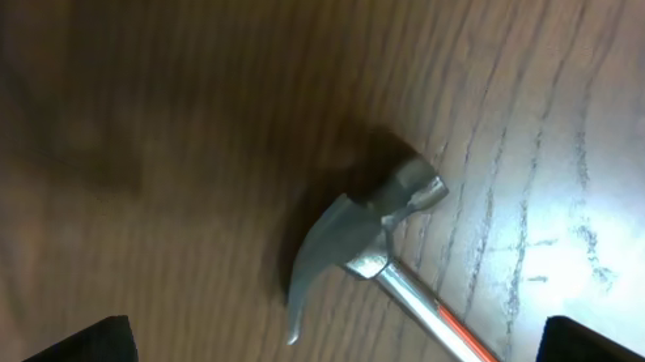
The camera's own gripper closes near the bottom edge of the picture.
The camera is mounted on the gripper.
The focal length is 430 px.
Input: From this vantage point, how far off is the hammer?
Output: 11.8 cm.
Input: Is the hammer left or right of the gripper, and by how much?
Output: 0.4 cm right.
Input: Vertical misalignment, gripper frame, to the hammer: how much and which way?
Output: 1.1 cm up.
